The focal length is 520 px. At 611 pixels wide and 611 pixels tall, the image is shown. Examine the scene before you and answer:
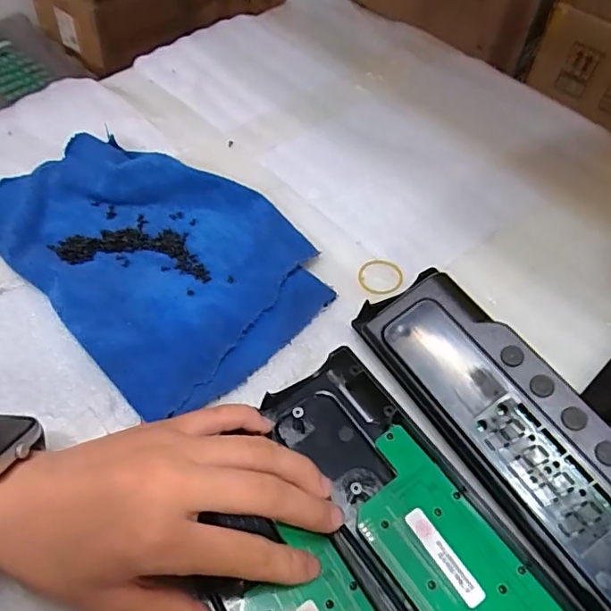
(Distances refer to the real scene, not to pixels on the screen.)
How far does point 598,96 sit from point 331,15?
0.56 metres

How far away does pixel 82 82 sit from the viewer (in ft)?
1.55

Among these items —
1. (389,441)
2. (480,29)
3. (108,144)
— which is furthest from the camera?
(480,29)

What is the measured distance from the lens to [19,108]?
1.464 ft

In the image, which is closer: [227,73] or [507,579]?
[507,579]

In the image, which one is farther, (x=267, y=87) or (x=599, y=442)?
(x=267, y=87)

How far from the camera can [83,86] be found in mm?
471

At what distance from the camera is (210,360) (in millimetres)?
320

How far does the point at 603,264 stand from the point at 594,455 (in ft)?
0.55

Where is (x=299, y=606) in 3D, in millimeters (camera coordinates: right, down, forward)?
(-3, 141, 244)

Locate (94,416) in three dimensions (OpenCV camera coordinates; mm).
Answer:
(-121, 64, 301)

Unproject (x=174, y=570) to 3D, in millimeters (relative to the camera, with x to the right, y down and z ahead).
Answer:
(-53, 107, 212)

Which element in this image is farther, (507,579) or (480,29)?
(480,29)

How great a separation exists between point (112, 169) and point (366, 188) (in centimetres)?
19.1

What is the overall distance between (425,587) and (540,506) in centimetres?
6.9

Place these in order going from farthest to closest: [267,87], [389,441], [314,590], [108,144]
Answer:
[267,87], [108,144], [389,441], [314,590]

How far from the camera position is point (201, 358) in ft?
1.05

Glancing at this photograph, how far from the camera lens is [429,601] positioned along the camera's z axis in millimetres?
250

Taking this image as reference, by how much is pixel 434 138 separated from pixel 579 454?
275 mm

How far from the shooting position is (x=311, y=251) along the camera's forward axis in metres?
0.37

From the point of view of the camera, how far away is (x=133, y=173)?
1.259 ft

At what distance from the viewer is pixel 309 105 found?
47.3 centimetres

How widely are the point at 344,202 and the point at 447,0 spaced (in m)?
0.97
